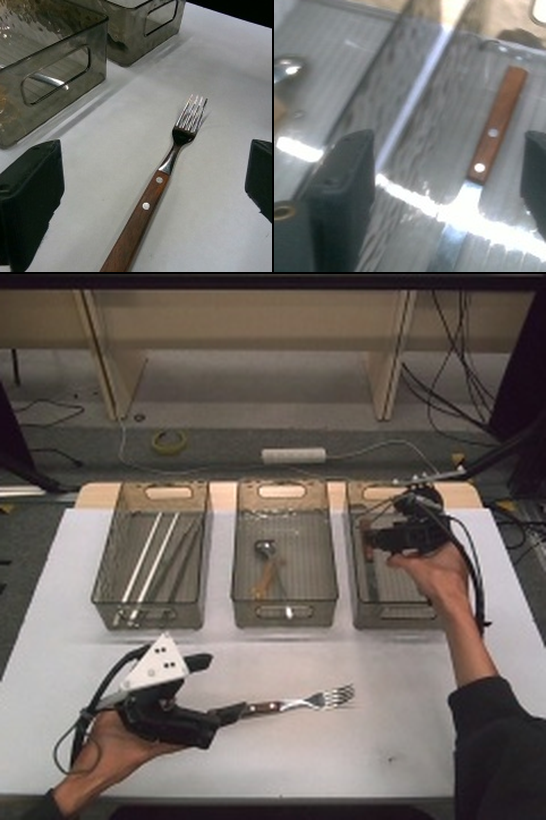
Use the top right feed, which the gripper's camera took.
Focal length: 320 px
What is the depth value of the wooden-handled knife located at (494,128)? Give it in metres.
0.230 metres or so.

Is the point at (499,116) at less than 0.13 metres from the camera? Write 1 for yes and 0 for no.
0

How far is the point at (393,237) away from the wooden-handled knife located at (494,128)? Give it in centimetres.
Roughly 10.2 centimetres.

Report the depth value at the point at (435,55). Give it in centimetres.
It's roughly 27.5 centimetres from the lens.

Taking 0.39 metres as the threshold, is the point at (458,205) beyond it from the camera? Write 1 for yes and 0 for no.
0

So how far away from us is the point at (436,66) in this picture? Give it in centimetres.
Roughly 17.7 centimetres.

